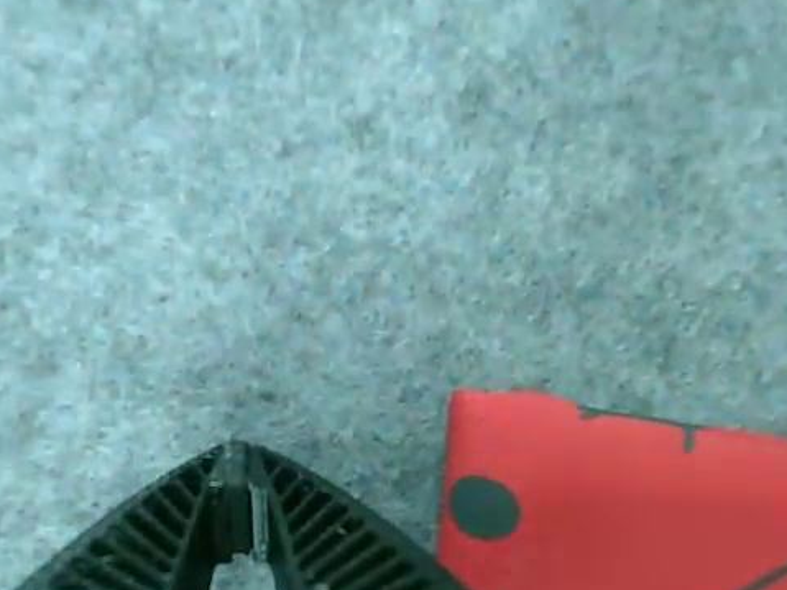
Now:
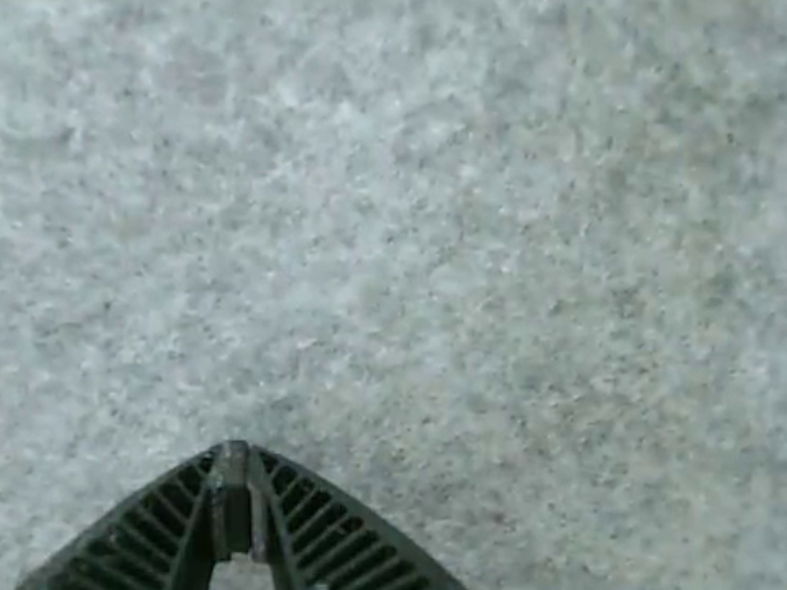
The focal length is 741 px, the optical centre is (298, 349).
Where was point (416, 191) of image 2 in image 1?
[94, 37]
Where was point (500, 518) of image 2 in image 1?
[270, 396]
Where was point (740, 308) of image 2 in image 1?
[501, 120]
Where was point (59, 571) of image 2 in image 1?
on the gripper
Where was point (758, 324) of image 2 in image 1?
[526, 136]
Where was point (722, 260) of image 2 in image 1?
[470, 67]
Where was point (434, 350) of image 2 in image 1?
[155, 220]
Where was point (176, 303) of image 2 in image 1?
out of view
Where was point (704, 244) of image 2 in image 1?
[445, 50]
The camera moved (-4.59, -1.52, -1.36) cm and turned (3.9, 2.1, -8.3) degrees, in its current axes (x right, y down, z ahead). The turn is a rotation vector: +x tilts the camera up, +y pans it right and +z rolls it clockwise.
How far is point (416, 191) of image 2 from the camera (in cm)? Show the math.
In image 1: (94, 37)
Lens distortion: small
With the camera's turn undone = (94, 37) rotated by (-3.9, -2.1, 8.3) degrees = (114, 65)
Parallax in x = 114 - 416 = -302 px
Pixels from centre = 114 - 298 = -184 px
Depth = (focal length * move right - pixels from centre * move ahead) / parallax = (741 * (-4.59) - (-184) * (-1.36)) / (-302) = (-3401.19 - 250.24) / (-302) = -3651.43 / (-302) = 12.1 cm
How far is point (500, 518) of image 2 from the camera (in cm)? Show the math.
In image 1: (270, 396)
Lens distortion: small
With the camera's turn undone = (270, 396) rotated by (-3.9, -2.1, 8.3) degrees = (232, 440)
Parallax in x = 232 - 500 = -268 px
Pixels from centre = 232 - 298 = -66 px
Depth = (focal length * move right - pixels from centre * move ahead) / parallax = (741 * (-4.59) - (-66) * (-1.36)) / (-268) = (-3401.19 - 89.76) / (-268) = -3490.95 / (-268) = 13.0 cm
